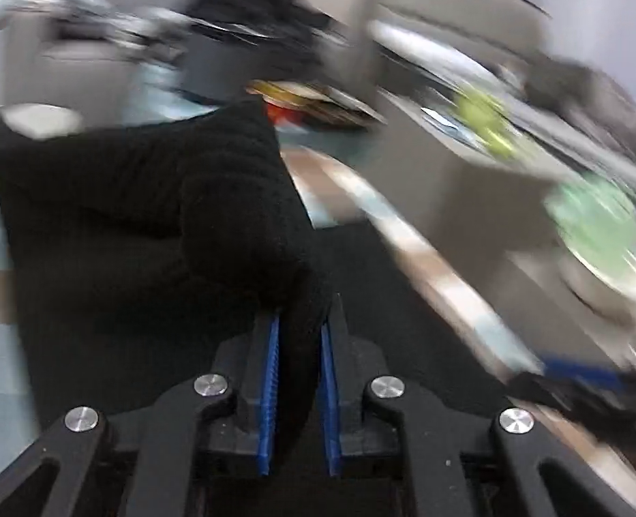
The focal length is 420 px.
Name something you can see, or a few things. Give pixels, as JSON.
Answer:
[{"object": "garment", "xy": [176, 190]}]

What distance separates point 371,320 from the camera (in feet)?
1.214

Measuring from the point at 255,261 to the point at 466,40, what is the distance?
12.439 feet

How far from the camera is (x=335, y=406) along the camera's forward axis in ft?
0.282

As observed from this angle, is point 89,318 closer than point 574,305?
Yes

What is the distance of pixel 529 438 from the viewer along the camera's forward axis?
0.068m

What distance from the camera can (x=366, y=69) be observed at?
2.907 meters

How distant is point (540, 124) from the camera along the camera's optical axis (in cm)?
160.3

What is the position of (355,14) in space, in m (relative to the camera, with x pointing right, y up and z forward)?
(0.293, 1.777, 2.697)

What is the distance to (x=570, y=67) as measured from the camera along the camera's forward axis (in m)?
2.389

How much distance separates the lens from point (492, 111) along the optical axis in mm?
965

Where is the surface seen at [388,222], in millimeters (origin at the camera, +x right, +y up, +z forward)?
(95, 47, 552)

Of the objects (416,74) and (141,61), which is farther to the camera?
(416,74)

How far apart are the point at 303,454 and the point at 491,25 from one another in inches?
159.21

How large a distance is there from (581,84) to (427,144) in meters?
2.371

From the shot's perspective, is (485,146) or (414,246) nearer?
(414,246)

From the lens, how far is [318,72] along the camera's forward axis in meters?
1.445

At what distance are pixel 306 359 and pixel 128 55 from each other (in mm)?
1678
